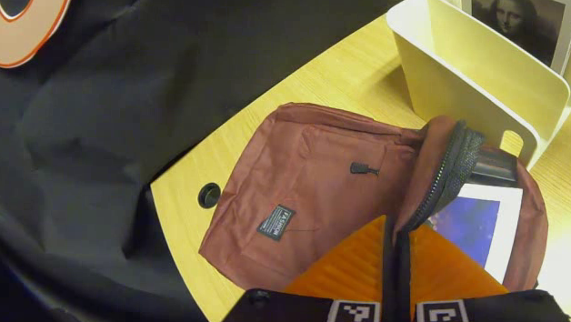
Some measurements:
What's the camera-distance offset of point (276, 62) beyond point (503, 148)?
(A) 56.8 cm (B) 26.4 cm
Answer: (B)
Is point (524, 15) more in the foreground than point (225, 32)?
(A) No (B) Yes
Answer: (B)
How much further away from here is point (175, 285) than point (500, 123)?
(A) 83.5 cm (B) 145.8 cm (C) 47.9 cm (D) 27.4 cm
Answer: (D)
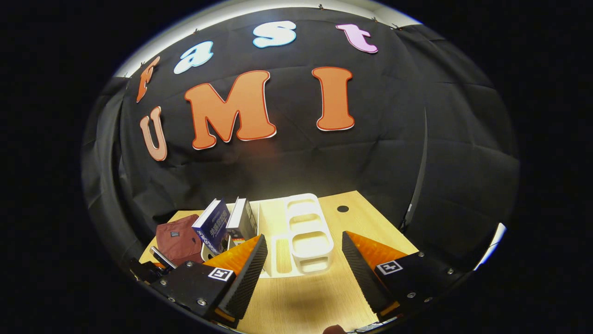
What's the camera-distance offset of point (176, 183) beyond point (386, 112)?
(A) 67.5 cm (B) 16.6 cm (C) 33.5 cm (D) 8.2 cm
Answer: (D)
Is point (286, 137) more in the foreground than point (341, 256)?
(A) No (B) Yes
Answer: (A)
